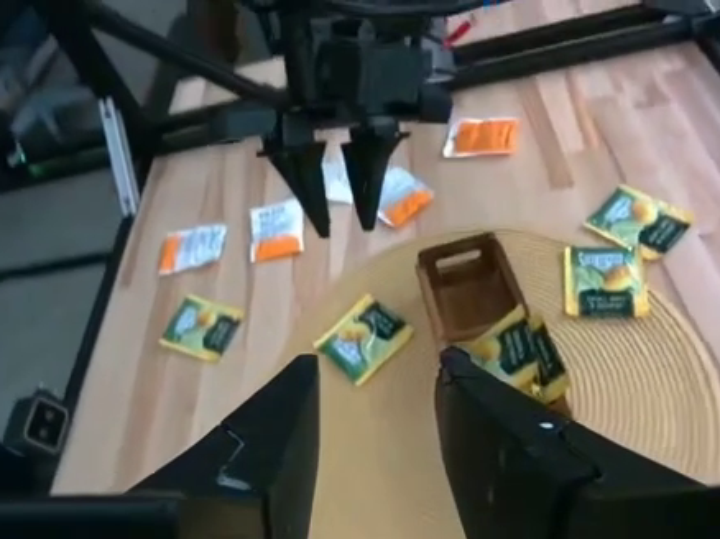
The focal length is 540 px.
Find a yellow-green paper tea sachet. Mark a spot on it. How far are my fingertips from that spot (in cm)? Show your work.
Where the fingertips would meet: at (387, 382), depth ≈ 10.9 cm
Yellow-green paper tea sachet: at (636, 221), depth ≈ 50.7 cm
Forward = object depth − fingertip depth = 50.7 − 10.9 = 39.8 cm
Right of the fingertips ≈ 27.7 cm
Down from the fingertips ≈ -8.5 cm
Straight-line distance = √(forward² + right² + down²) = √(39.8² + 27.7² + (-8.5)²) = 49.2 cm
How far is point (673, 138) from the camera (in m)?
0.556
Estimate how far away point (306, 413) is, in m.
0.082
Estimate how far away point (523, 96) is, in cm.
65.5
